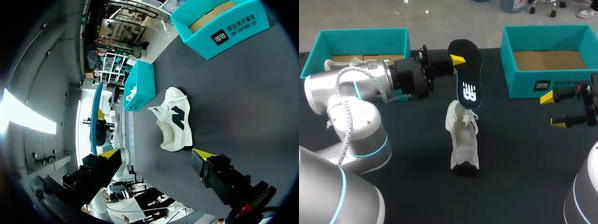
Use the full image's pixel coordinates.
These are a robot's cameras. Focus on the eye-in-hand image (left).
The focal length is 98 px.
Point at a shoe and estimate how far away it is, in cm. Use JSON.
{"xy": [175, 124], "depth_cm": 36.0}
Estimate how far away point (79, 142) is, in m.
3.597
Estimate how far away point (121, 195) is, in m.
2.844
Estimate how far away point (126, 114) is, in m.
1.431
